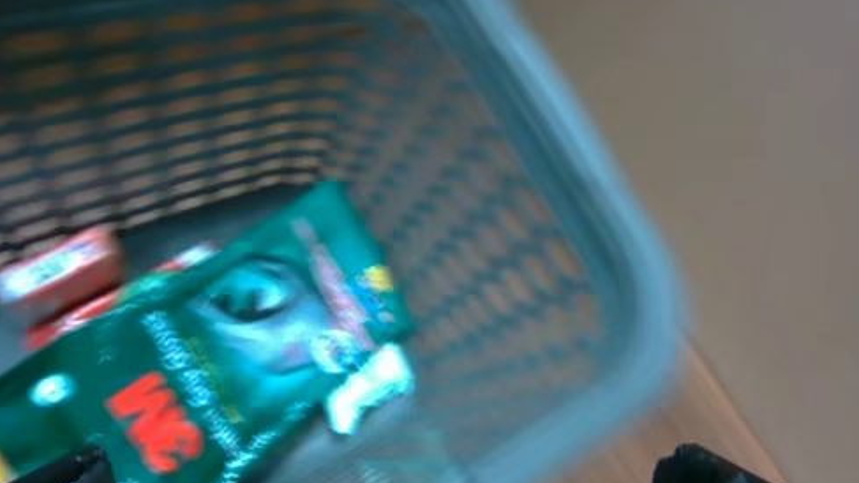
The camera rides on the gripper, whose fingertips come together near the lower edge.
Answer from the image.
In the photo, the basket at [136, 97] is found to the left of the gripper.
The range from the camera to the basket is 33 centimeters.
Going by the hand-eye camera, the hand must shift toward the basket up.
